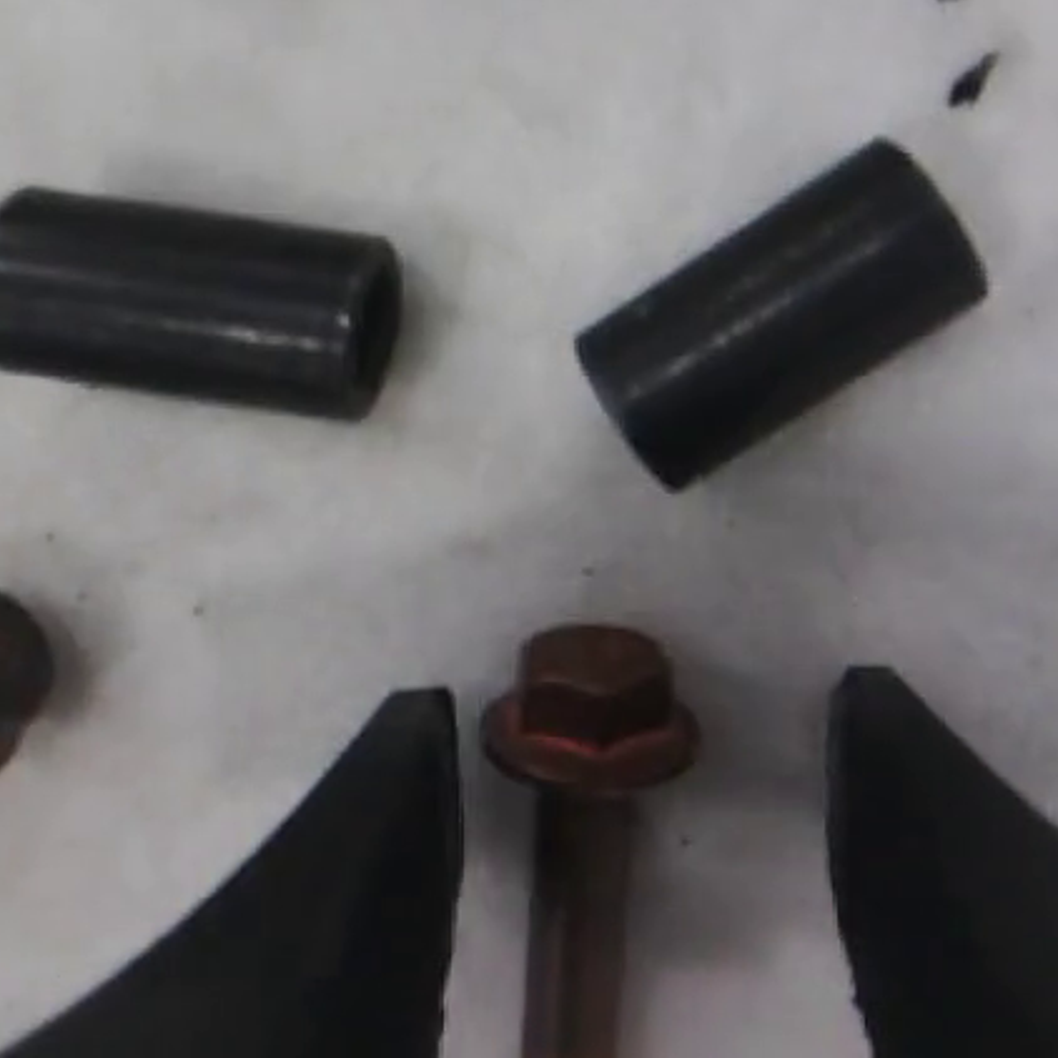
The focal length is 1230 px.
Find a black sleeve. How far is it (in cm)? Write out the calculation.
Pixel: (788, 314)
Endpoints: (614, 421), (950, 205)
Span in the image = sqrt((950 - 614)^2 + (421 - 205)^2) = 399 px
Actual span: about 3.5 cm
Distance from the camera = focal length * actual span / span in the image = 1230 * 3.5 / 399 = 10.8 cm
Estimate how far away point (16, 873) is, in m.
0.131
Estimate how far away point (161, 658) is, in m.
0.128
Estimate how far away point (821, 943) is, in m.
0.128
